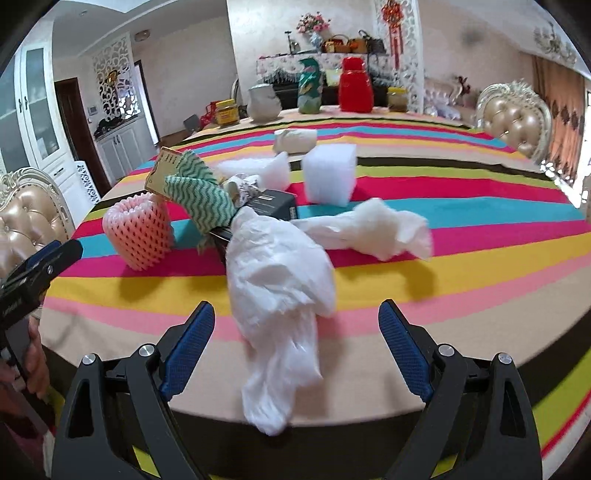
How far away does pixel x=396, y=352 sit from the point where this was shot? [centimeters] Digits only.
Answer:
8.8
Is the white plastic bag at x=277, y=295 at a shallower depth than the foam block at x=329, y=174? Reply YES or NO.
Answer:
YES
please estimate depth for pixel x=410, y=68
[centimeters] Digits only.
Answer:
168.2
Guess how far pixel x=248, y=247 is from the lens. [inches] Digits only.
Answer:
5.2
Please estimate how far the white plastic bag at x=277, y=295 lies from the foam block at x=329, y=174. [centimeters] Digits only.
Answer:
16.9
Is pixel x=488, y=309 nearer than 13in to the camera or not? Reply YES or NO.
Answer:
YES
